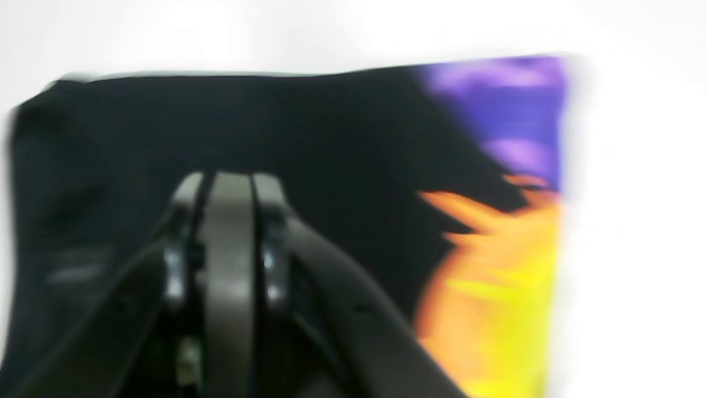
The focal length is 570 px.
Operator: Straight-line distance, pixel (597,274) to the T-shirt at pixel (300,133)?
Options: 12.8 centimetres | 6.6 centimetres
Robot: 12.8 centimetres
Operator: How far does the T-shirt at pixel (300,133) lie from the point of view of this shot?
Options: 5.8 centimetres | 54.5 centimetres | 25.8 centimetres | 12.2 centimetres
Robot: 25.8 centimetres
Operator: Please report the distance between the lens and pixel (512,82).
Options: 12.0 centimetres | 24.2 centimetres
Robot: 24.2 centimetres
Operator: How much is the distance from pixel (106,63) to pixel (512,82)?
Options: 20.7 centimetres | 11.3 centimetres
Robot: 20.7 centimetres
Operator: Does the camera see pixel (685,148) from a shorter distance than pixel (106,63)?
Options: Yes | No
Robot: Yes
